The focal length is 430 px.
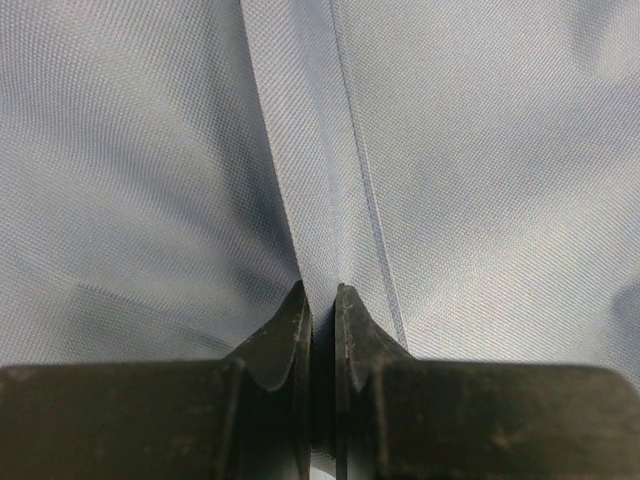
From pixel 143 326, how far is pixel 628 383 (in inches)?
5.64

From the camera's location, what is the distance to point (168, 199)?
5.49 inches

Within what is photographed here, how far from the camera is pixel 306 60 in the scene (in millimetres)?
129

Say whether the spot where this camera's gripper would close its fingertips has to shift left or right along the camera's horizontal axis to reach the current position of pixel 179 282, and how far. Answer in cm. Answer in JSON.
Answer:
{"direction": "left", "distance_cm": 4.8}

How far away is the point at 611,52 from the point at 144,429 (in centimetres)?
17.4

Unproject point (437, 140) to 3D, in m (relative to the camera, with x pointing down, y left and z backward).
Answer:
(-0.033, -0.039, -0.143)

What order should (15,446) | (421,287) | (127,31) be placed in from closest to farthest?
(15,446) → (127,31) → (421,287)

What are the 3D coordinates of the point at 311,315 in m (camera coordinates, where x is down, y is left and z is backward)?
(0.022, 0.002, -0.125)

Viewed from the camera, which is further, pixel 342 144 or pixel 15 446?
pixel 342 144

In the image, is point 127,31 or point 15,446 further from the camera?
point 127,31

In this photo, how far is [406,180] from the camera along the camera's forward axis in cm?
14.4

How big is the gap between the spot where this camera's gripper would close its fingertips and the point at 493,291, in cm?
6.1

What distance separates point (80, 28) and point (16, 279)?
0.262ft

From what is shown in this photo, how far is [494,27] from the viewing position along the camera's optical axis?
0.136m

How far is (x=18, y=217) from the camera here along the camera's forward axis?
5.43 inches

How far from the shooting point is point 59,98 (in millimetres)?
130

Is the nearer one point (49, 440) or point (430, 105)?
point (49, 440)

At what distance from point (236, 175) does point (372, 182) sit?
0.045 m

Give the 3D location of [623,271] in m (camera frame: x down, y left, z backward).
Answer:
(0.011, -0.111, -0.153)

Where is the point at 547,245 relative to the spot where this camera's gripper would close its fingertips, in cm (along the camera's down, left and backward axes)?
(-1.7, -8.0, 0.0)

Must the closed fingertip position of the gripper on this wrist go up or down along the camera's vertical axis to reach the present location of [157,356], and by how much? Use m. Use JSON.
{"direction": "down", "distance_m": 0.020}

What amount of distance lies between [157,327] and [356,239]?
0.243 feet

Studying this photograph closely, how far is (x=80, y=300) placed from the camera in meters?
0.143

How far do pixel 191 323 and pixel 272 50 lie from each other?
92 mm

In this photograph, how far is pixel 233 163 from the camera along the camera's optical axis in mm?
136

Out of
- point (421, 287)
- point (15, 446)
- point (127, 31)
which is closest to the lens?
point (15, 446)

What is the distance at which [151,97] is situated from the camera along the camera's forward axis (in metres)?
0.130
